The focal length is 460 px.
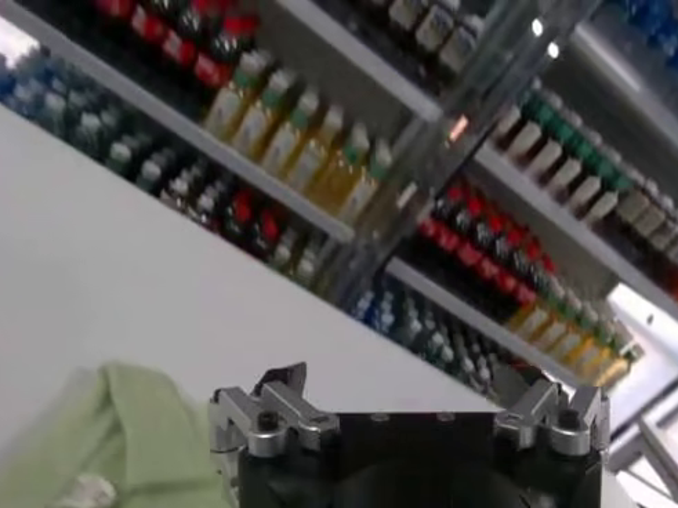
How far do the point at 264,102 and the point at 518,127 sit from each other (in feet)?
2.007

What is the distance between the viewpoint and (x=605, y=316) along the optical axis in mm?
1332

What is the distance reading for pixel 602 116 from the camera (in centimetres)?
132.9

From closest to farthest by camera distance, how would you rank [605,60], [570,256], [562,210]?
[605,60]
[562,210]
[570,256]

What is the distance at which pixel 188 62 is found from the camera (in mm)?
1005

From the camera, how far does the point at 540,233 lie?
1.498 metres

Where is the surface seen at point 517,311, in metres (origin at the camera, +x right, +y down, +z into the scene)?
(0.515, 0.165, 1.274)

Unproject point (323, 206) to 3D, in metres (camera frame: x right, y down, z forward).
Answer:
(-0.035, -0.117, 1.132)

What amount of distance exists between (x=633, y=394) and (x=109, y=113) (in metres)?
2.154

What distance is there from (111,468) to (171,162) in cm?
102.2

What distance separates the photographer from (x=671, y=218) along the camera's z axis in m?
1.180

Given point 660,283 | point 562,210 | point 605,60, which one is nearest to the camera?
point 605,60

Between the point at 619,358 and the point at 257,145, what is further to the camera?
the point at 619,358

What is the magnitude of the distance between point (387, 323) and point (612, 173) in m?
0.719

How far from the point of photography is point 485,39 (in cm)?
100.9

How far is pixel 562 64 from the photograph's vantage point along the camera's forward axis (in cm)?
123.2

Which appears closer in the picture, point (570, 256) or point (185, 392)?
point (185, 392)

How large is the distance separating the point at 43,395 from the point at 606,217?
4.279 ft

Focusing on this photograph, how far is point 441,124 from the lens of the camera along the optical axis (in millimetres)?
1010

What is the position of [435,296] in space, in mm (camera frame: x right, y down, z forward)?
(262, 113, 1211)

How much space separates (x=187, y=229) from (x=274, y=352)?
0.615ft

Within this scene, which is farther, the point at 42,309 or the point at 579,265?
the point at 579,265

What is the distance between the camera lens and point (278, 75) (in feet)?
3.535
